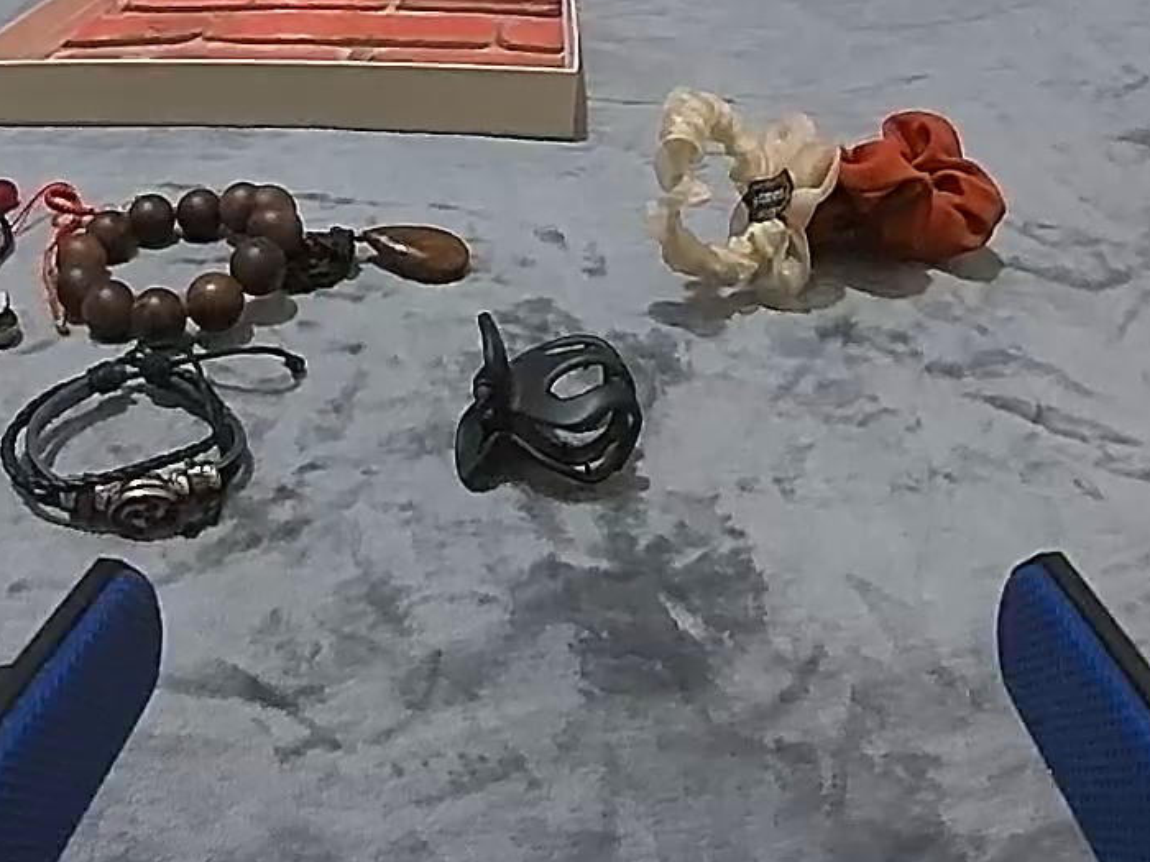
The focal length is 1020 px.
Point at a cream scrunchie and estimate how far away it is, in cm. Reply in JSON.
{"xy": [756, 256], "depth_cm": 36.2}
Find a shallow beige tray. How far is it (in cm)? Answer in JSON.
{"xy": [17, 79], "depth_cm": 46.1}
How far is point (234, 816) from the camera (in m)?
0.18
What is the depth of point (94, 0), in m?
0.63
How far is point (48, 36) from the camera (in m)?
0.57
